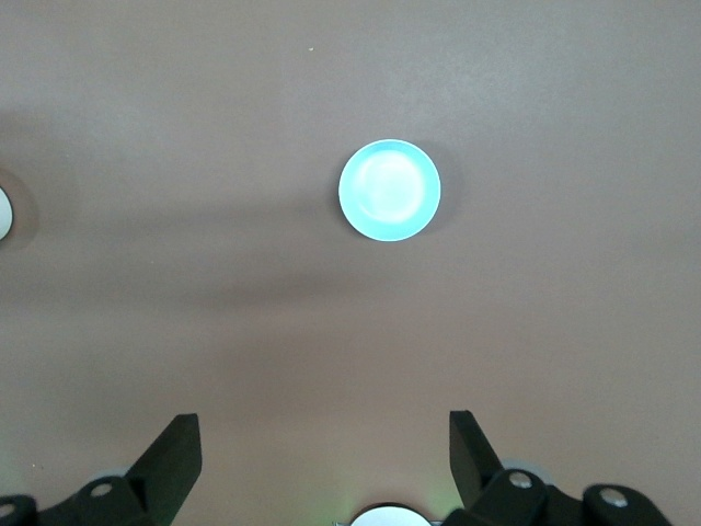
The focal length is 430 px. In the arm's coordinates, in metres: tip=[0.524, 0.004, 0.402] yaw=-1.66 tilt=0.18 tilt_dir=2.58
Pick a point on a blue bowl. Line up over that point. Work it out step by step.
Blue bowl: pixel (390, 181)
Spot straight below the gripper: (366, 227)
Gap right in the image: about 0.030 m
Gap up in the image: about 0.058 m
Image right, in the arm's axes = (cos(yaw), sin(yaw)) = (cos(-1.66), sin(-1.66)) = (-0.089, -0.996)
Image up, in the arm's axes = (-sin(yaw), cos(yaw)) = (0.996, -0.089)
Move = gap right * image right + gap up * image up = 0.030 * (-0.089, -0.996) + 0.058 * (0.996, -0.089) = (0.055, -0.035) m
Goal = tip + move = (0.524, 0.004) + (0.055, -0.035) = (0.579, -0.031) m
Distance to move = sqrt(0.055^2 + (-0.035)^2) = 0.065 m
Lined up already (within 0.02 m)? 0.065 >= 0.02, so no
